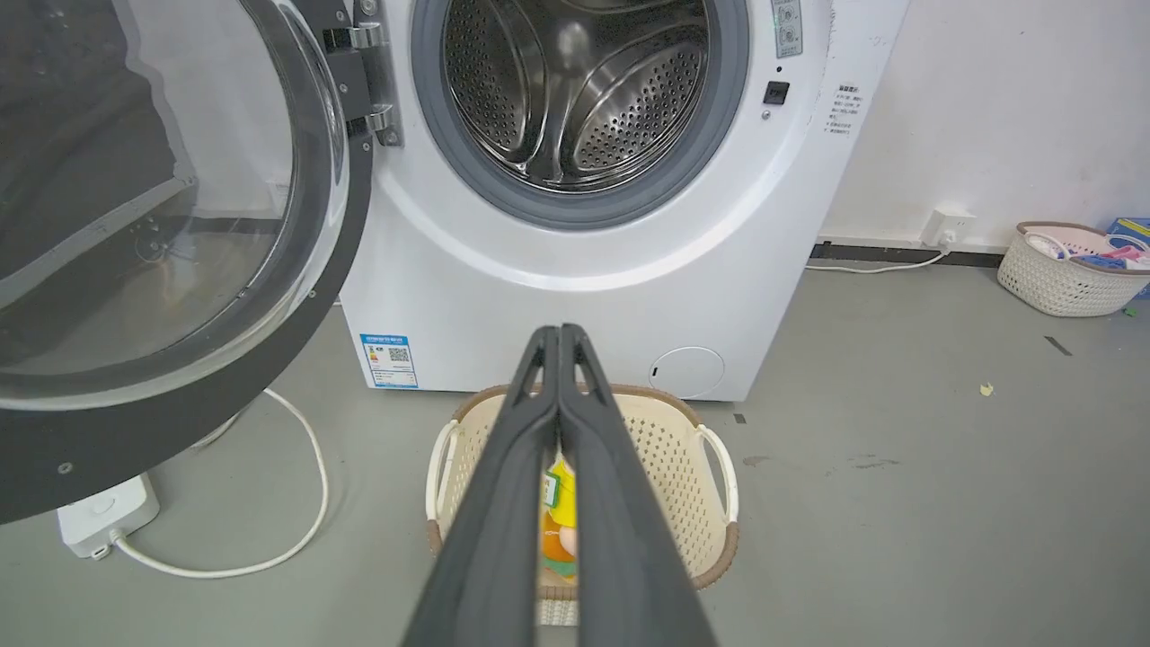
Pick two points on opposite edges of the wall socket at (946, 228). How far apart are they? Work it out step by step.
Actual size: about 10.4 cm
Opposite edges: (938, 246), (957, 208)
Size in the image = sqrt((957 - 938)^2 + (246 - 208)^2) = 42 px
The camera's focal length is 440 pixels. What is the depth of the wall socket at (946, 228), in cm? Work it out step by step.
Distance from the camera = focal length * actual size / size in the image = 440 * 10.4 / 42 = 109.0 cm
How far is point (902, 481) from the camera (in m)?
0.644
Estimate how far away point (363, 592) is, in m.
0.494
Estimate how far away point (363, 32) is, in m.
0.412
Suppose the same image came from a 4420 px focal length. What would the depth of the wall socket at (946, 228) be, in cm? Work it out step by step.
Distance from the camera = focal length * actual size / size in the image = 4420 * 10.4 / 42 = 1094.5 cm
